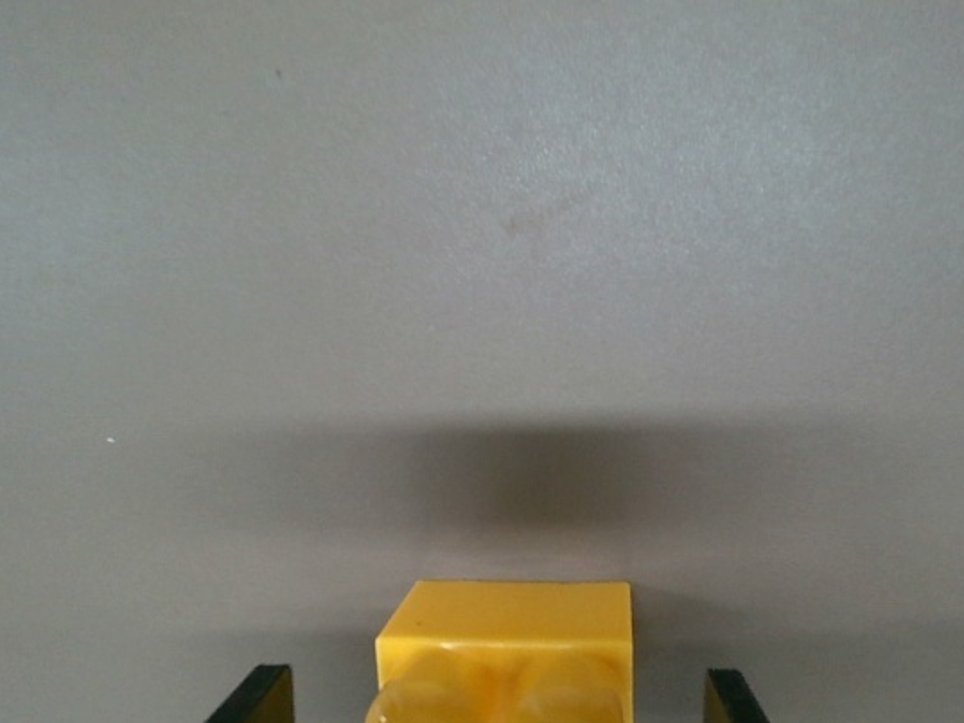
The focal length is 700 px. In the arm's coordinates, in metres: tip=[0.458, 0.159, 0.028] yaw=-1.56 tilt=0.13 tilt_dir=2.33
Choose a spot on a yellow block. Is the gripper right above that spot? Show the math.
Yellow block: pixel (514, 671)
Going straight down, the gripper lands at: (502, 683)
Offset right in the image ≈ 0.003 m
Offset up in the image ≈ 0.003 m
Image right, in the arm's axes = (cos(yaw), sin(yaw)) = (cos(-1.56), sin(-1.56)) = (0.011, -1.000)
Image up, in the arm's axes = (-sin(yaw), cos(yaw)) = (1.000, 0.011)
Move = offset right * image right + offset up * image up = 0.003 * (0.011, -1.000) + 0.003 * (1.000, 0.011) = (0.003, -0.003) m
New position = tip + move = (0.458, 0.159) + (0.003, -0.003) = (0.461, 0.156) m
Distance to move = sqrt(0.003^2 + (-0.003)^2) = 0.004 m
Lined up (within 0.02 m)? 0.004 < 0.02, so yes
